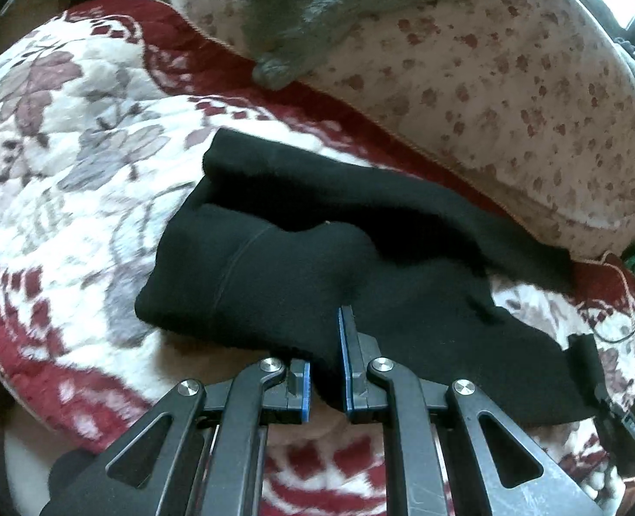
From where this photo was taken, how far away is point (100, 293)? around 0.137 meters
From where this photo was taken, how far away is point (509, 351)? around 0.171 meters
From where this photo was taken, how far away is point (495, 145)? around 0.338 meters
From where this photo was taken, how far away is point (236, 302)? around 0.106 meters
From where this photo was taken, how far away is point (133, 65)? around 0.216 meters
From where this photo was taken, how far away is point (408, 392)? around 0.066 meters
